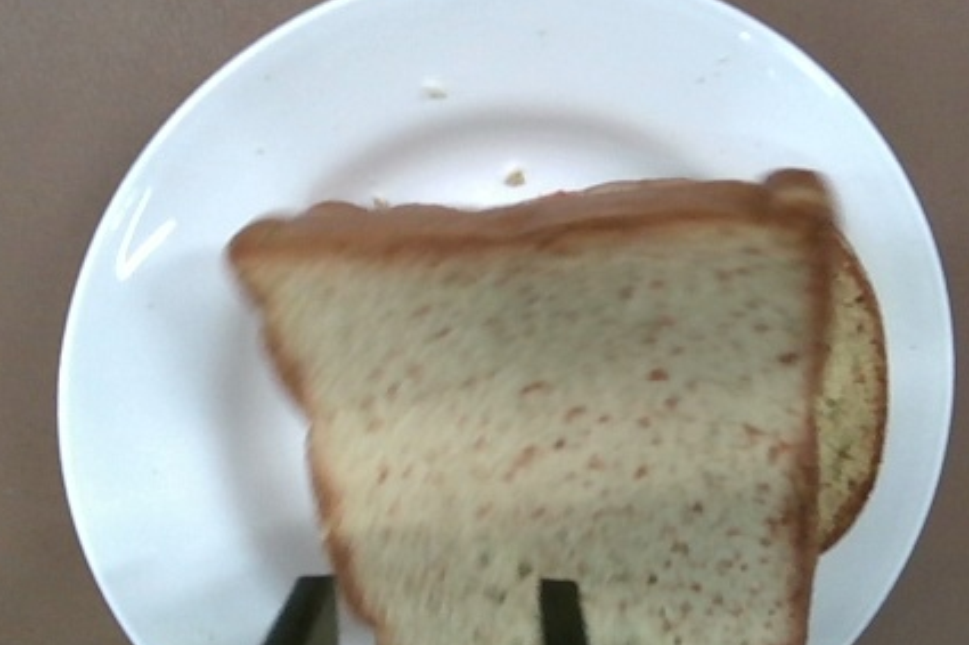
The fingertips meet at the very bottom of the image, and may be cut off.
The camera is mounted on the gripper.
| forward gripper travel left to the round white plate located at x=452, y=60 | 0.058 m. |
